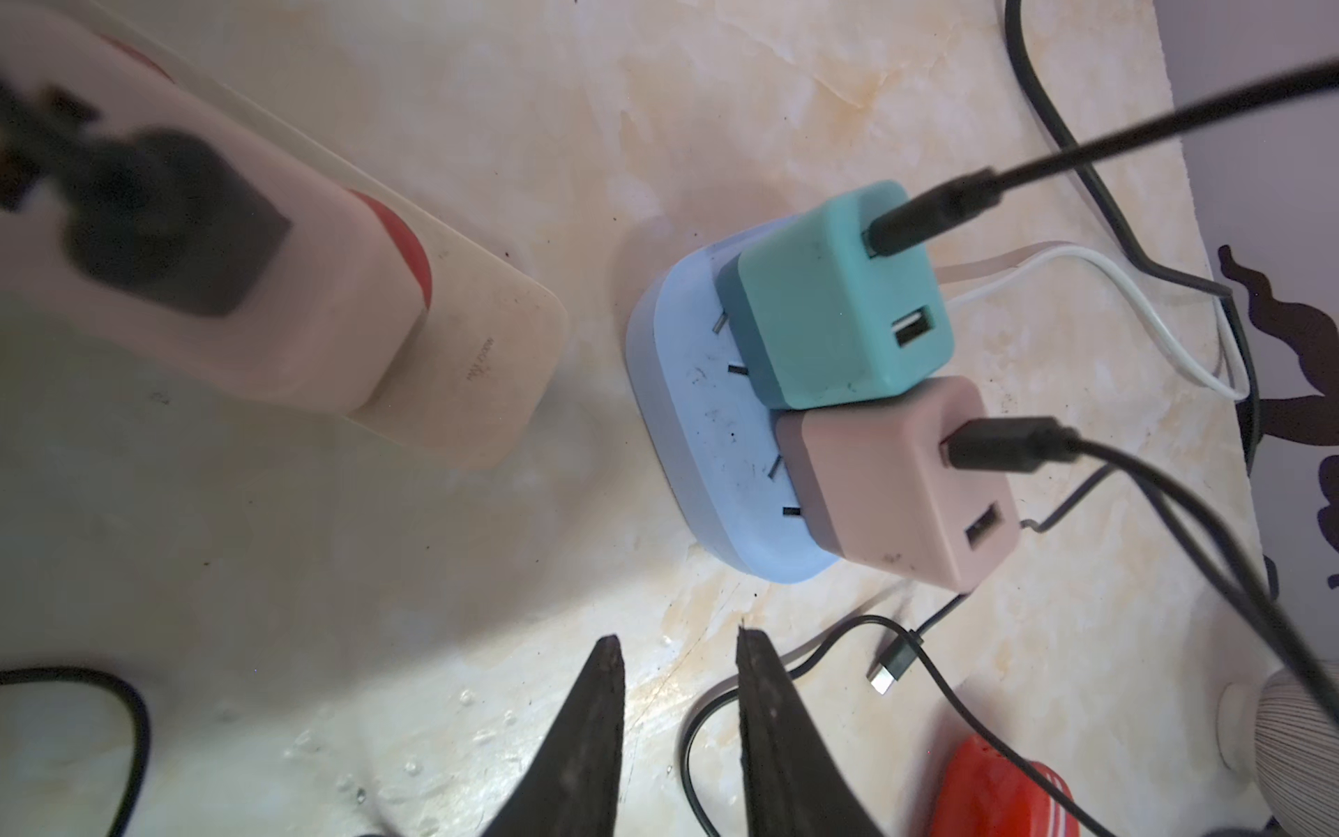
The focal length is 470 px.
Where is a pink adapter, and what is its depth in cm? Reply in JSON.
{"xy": [897, 500], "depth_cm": 10.1}
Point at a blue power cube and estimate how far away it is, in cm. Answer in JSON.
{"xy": [688, 406], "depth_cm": 12.8}
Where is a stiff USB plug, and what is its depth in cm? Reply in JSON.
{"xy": [1005, 444], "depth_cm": 8.6}
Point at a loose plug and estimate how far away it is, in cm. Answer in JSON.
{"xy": [894, 664], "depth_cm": 18.4}
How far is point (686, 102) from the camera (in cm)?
17.0
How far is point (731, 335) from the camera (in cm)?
13.4
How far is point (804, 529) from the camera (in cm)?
13.8
